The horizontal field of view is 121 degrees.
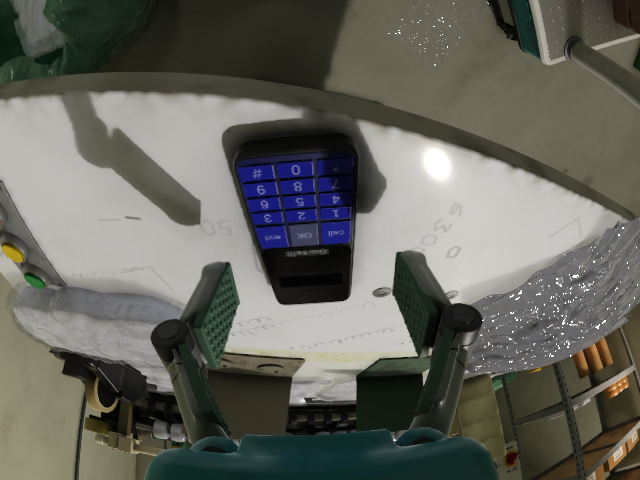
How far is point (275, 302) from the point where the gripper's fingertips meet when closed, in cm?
9.0

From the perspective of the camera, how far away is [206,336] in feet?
0.330

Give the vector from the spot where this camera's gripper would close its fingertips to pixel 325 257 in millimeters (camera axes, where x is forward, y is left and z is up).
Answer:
(22, -5, 13)

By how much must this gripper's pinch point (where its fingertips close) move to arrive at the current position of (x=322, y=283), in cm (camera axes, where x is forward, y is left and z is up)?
(4.1, -0.4, -0.4)

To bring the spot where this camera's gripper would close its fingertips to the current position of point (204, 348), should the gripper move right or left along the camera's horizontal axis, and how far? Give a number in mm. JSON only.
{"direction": "left", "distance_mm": 40}

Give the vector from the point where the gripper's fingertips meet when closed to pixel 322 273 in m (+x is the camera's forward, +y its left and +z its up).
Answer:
(0.034, -0.004, 0.003)

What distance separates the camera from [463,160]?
0.125 metres

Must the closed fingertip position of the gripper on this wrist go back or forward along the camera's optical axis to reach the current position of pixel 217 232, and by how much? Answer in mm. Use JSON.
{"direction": "forward", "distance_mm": 20}

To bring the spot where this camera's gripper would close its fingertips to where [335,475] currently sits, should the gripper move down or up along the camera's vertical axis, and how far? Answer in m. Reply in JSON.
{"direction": "down", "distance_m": 0.019}

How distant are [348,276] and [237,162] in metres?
0.093

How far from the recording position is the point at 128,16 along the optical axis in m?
0.397

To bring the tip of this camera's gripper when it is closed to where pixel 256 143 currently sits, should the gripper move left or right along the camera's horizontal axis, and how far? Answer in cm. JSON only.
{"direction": "left", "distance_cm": 2.2}

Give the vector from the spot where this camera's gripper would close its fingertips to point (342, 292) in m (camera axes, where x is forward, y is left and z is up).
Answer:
(0.052, -0.016, -0.011)

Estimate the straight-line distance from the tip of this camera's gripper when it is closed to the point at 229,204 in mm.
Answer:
56

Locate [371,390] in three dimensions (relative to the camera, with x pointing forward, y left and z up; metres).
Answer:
(0.394, -0.074, -0.215)

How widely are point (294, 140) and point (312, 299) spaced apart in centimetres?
11.2

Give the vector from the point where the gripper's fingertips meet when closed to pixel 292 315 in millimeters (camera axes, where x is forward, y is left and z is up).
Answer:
(100, 19, -38)

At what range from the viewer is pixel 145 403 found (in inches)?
18.01

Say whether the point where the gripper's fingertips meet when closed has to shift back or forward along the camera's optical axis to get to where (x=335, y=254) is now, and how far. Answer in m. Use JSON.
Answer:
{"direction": "forward", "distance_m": 0.021}

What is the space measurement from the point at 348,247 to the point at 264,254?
4.3 cm
